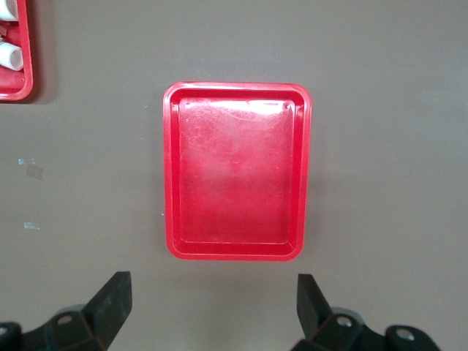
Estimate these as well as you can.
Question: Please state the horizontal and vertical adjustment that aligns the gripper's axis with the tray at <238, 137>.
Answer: 19 millimetres to the right, 91 millimetres up

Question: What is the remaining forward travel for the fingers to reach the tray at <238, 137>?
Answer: 386 millimetres

